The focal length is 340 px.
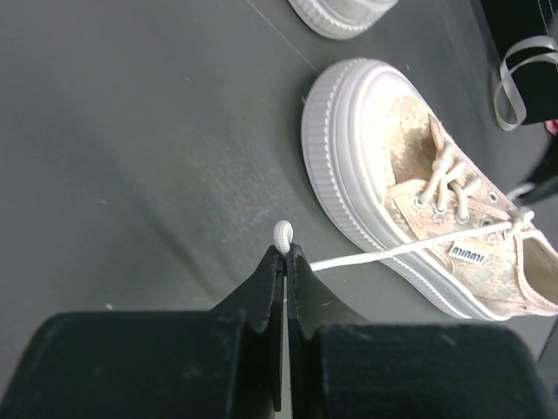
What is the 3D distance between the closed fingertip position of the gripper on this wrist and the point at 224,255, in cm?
6.2

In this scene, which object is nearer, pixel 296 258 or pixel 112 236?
pixel 296 258

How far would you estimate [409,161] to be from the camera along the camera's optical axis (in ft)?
0.687

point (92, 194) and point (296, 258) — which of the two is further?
point (92, 194)

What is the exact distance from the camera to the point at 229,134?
0.661 ft

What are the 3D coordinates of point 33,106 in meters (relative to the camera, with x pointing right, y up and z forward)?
(-0.114, 0.047, 0.153)

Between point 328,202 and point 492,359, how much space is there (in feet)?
0.646

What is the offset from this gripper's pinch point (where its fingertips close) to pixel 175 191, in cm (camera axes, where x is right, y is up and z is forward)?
(-6.0, 2.9, 3.6)

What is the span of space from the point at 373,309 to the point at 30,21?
26.8cm

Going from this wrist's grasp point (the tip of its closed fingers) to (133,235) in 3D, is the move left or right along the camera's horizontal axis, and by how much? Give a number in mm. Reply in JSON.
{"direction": "left", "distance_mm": 78}

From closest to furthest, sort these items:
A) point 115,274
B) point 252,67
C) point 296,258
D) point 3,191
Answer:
point 296,258, point 3,191, point 115,274, point 252,67

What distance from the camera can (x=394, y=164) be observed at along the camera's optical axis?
20.4 centimetres

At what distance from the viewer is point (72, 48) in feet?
0.527

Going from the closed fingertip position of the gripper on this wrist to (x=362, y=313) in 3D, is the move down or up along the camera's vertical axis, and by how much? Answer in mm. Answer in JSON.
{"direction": "down", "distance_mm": 59}

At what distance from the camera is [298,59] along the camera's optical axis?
0.226 metres

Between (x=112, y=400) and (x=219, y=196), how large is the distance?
172 millimetres

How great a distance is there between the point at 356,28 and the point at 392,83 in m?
0.056

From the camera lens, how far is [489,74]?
1.135 feet

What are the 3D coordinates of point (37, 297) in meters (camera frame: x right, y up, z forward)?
(-0.112, -0.040, 0.154)

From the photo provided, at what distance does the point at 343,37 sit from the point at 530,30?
224 millimetres

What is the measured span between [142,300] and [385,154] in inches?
6.22

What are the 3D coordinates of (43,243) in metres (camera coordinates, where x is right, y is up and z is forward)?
(-0.110, -0.015, 0.155)

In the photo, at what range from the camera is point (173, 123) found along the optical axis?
0.185m

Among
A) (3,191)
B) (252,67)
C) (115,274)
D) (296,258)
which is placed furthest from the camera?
(252,67)

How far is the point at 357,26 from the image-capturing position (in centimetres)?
22.5

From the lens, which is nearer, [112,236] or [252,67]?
[112,236]

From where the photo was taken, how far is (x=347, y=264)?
24.7 centimetres
